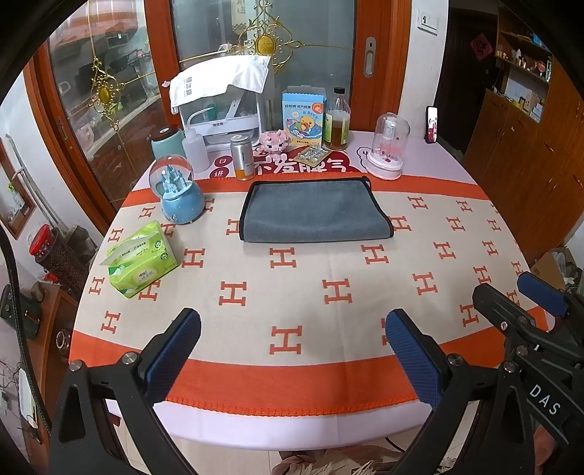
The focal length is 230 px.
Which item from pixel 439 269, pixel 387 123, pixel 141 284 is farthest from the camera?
pixel 387 123

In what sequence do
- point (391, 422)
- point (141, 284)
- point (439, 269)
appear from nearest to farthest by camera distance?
point (391, 422)
point (141, 284)
point (439, 269)

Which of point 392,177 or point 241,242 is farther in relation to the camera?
point 392,177

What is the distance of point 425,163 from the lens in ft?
2.014

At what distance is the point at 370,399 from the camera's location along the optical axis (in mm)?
252

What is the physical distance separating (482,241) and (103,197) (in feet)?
5.554

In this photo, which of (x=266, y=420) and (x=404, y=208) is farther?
(x=404, y=208)

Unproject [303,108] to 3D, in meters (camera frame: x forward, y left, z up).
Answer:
(0.560, -0.037, 0.400)

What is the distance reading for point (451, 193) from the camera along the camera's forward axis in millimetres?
521

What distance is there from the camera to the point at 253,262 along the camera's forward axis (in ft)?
1.314

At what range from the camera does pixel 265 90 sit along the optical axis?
0.588 meters

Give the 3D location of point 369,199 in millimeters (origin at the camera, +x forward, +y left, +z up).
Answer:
(478, -178, 108)

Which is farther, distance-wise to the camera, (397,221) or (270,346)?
(397,221)

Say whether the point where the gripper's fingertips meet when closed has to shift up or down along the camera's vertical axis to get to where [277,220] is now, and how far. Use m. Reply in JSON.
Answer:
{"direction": "up", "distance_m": 0.087}

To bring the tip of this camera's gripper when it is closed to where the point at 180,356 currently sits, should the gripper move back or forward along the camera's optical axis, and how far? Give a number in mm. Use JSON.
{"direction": "back", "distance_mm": 45}

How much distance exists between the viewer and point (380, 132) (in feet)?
1.564

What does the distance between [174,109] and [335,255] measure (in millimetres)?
613

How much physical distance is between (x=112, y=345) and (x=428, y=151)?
1.085 m

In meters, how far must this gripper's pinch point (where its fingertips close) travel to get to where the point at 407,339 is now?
0.070

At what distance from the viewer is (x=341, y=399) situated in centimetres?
25.7

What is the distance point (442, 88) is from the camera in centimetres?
199.2

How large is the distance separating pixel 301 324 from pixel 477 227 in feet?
1.720

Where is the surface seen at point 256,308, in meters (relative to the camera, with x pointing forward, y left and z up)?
(0.348, 0.054, -0.097)

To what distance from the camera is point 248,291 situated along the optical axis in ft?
1.202

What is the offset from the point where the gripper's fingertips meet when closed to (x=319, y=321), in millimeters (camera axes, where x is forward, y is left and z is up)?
(202, -45, -79)

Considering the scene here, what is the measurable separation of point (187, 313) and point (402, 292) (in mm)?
358

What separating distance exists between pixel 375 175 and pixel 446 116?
10.044 ft
